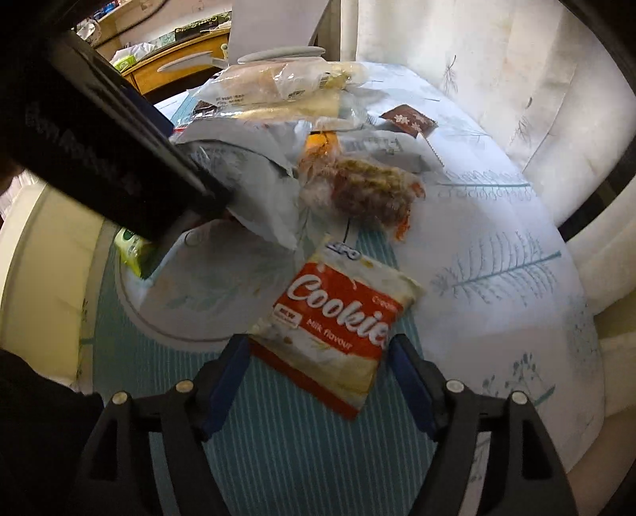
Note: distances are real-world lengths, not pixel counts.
point column 382, row 314 to point column 346, row 182 straight line = 8.1 cm
closer: point column 177, row 321 or point column 444, row 382 = point column 444, row 382
point column 366, row 200 to point column 492, row 215 straight line = 11.6 cm
